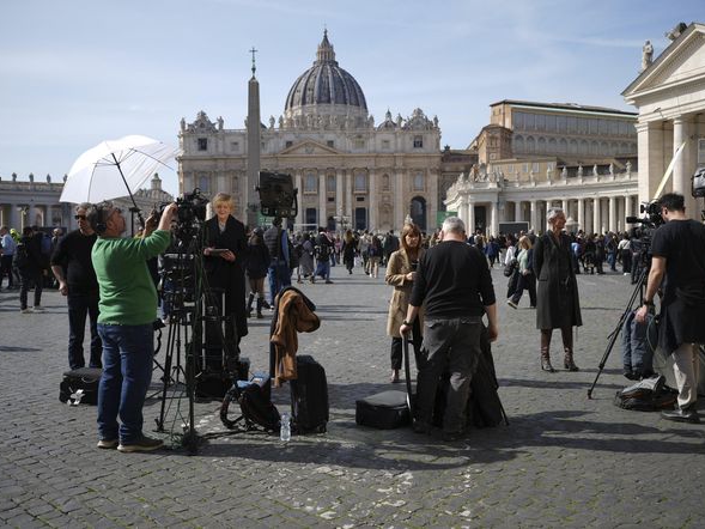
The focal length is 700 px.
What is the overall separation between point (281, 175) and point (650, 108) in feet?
94.6

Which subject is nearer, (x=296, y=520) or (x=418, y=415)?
(x=296, y=520)

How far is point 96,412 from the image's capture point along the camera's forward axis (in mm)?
6131

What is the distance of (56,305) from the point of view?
1599 cm

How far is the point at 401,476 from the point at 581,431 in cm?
168

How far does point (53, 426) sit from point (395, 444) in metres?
2.76

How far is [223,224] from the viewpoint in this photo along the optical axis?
6.94m

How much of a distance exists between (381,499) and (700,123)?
30862 millimetres

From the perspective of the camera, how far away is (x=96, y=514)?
12.9 ft

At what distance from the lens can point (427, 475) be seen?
4.44 m

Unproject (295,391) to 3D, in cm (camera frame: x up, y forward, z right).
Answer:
(-99, 549, -45)

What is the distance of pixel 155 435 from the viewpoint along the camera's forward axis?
5438 millimetres

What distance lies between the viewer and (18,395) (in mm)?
6744

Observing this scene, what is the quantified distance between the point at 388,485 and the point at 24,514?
2.07 metres

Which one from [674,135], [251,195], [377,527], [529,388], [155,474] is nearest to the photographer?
[377,527]

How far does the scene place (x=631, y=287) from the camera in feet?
61.3

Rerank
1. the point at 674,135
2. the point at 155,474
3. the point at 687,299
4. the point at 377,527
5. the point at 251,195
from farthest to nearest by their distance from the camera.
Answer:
the point at 674,135 → the point at 251,195 → the point at 687,299 → the point at 155,474 → the point at 377,527

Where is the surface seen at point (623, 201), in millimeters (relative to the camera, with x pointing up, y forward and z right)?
(4968, 55082, 21390)

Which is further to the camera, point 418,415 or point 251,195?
point 251,195

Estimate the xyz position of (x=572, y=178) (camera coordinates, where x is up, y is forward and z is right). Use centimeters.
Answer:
(724, 5906, 1864)

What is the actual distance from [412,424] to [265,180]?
3.07 metres

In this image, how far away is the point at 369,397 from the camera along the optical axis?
5819mm
